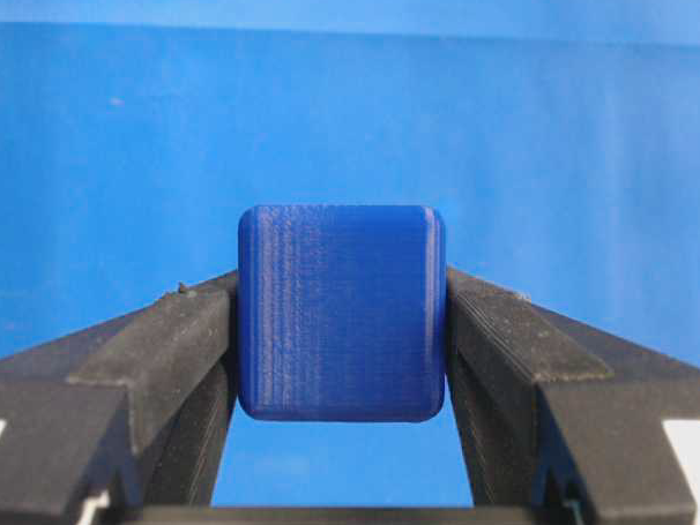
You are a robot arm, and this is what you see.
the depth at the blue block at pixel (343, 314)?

0.134 m.

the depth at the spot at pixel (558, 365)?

0.100 m.

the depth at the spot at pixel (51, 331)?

0.370 m.

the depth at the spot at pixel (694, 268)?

0.381 m.

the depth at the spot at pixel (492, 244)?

0.378 m.

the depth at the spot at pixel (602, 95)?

0.380 m.

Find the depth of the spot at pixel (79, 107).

0.373 m.

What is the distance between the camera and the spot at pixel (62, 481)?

0.088 m.

